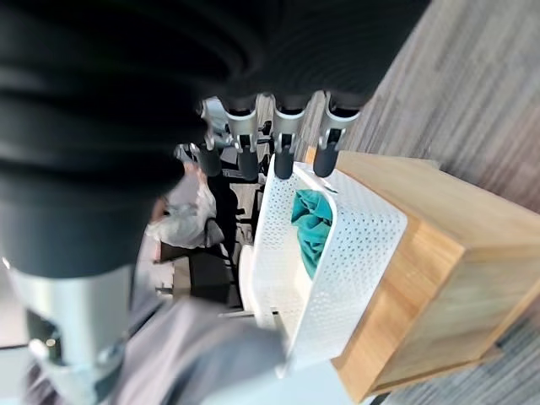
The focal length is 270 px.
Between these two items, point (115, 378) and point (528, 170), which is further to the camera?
point (528, 170)

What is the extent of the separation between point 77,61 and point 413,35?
89.2cm

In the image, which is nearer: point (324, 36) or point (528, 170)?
point (324, 36)

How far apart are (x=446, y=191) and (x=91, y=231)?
539 mm

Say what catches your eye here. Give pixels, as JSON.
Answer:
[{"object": "basket", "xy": [354, 245]}]

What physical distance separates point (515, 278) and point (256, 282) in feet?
1.439

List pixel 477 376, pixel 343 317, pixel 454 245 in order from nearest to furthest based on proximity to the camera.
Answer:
pixel 454 245 → pixel 343 317 → pixel 477 376

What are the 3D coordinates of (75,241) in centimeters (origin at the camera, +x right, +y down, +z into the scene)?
(-4.2, 0.6, 6.2)

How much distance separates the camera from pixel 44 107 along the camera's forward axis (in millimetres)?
45

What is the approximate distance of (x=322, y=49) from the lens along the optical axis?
0.073m

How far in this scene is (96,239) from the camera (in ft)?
0.214

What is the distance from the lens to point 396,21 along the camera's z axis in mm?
70

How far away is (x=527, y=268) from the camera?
37.2 cm

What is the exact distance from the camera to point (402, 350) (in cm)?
39.4

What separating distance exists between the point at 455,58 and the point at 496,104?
0.489 ft

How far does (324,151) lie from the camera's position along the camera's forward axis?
0.152 meters

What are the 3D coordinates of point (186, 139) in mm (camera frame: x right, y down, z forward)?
(-18, -19, 68)

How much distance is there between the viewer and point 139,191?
2.51 inches
